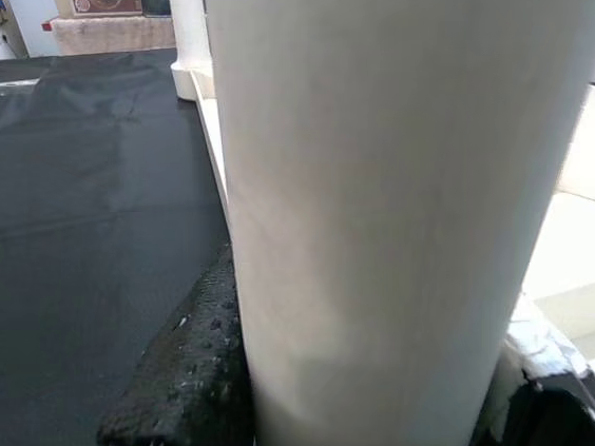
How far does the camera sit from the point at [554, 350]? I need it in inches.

About 2.4 in.

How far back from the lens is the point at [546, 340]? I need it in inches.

About 2.4 in.

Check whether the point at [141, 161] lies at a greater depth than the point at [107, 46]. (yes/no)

No.

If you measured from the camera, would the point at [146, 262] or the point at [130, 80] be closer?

The point at [146, 262].

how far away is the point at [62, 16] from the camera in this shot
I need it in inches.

About 50.0 in.

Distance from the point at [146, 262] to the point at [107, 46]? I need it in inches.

About 48.7 in.

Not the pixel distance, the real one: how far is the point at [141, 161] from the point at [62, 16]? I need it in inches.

About 46.4 in.

